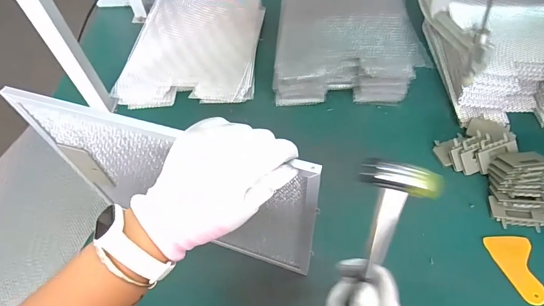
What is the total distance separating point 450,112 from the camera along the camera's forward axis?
0.650 m

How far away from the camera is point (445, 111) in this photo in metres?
0.652

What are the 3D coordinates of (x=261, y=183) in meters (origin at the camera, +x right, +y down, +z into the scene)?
(-0.008, 0.026, 0.292)

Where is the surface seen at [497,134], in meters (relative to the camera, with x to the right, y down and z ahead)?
(0.411, -0.034, 0.581)

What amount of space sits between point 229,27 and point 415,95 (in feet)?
1.470

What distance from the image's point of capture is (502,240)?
48.8 centimetres

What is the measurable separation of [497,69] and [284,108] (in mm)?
407

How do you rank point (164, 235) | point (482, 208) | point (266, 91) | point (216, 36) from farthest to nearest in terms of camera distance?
point (216, 36), point (266, 91), point (482, 208), point (164, 235)

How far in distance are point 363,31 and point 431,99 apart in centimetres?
19.4

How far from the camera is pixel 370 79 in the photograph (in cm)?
64.8

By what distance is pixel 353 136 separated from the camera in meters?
0.672

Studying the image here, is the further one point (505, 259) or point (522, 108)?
point (522, 108)

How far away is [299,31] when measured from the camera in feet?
2.305

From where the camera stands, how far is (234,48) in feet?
2.535

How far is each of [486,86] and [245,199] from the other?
0.564 m

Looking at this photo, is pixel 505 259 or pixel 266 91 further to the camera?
pixel 266 91

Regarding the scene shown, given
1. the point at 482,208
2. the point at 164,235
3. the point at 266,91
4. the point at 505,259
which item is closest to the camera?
the point at 164,235

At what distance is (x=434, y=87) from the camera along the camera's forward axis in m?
0.682

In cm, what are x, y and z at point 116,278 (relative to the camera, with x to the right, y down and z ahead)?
(-11.9, 9.7, 27.0)

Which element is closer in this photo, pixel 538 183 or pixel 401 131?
pixel 538 183

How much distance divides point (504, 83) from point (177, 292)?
0.665 meters

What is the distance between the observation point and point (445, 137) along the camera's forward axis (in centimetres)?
61.5
